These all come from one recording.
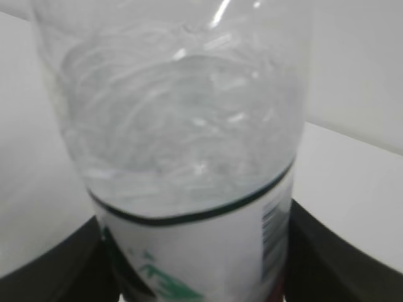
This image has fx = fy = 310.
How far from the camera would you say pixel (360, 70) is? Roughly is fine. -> 42 cm
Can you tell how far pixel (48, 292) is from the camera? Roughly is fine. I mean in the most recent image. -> 6 cm
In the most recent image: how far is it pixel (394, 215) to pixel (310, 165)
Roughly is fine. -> 11 cm
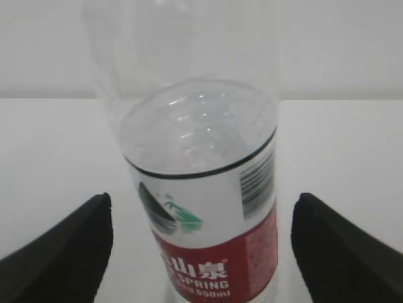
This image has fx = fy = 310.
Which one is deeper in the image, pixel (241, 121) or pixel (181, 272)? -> Pixel (241, 121)
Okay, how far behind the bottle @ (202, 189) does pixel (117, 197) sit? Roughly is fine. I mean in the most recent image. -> 17 cm
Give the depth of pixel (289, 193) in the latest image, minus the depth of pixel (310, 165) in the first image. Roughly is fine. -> -18 cm
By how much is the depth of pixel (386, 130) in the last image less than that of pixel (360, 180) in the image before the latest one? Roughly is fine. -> 13 cm
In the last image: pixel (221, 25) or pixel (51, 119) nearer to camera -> Pixel (221, 25)
